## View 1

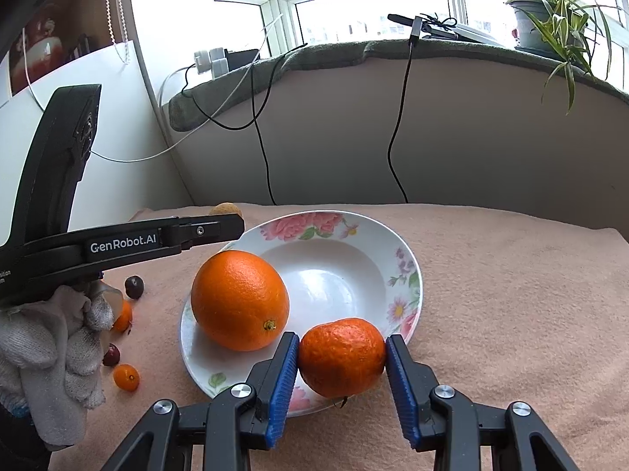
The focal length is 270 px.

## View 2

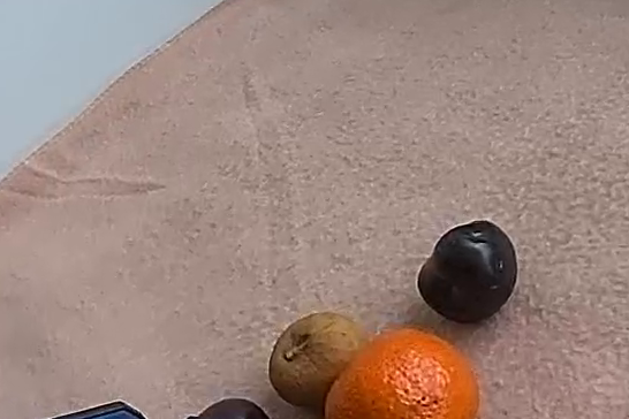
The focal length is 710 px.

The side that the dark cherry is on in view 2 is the right.
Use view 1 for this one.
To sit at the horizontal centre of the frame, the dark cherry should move right.
